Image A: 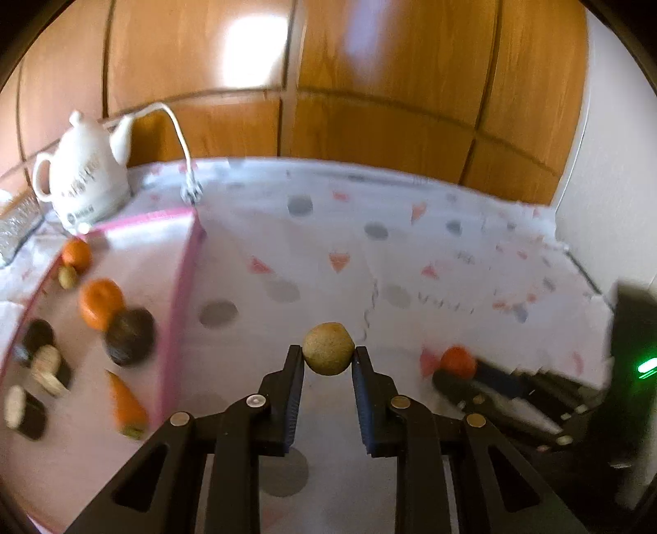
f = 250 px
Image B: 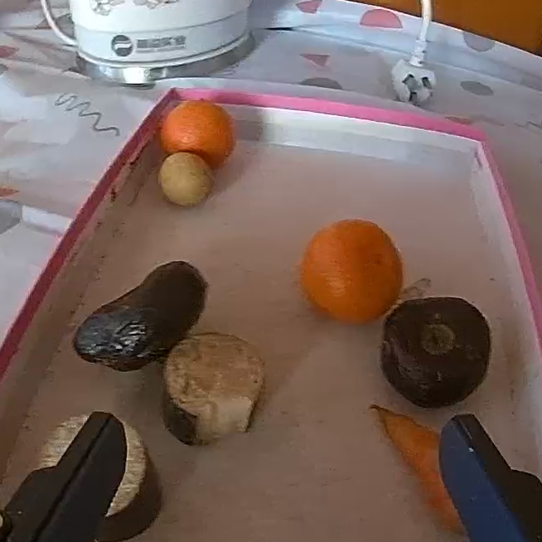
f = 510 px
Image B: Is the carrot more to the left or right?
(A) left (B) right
B

